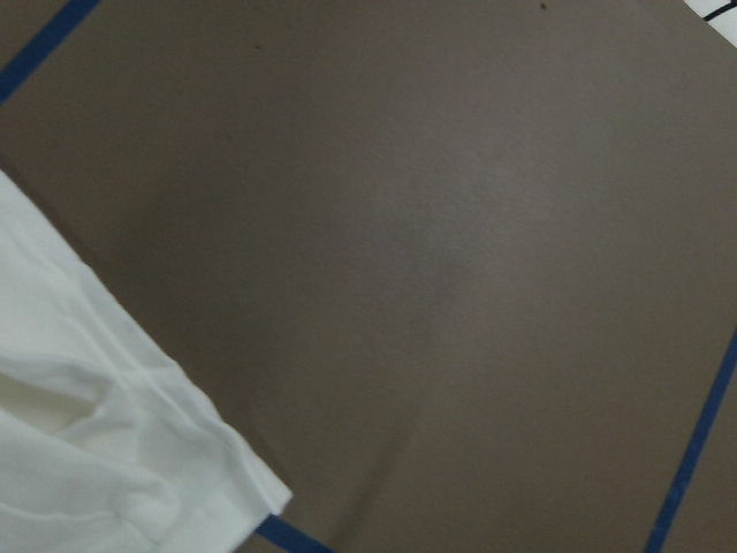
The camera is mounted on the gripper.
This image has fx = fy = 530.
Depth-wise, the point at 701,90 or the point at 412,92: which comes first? point at 412,92
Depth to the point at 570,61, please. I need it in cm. 31.7
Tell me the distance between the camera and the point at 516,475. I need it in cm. 27.2
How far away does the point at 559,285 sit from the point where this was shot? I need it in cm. 29.4
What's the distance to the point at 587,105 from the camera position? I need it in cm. 31.6
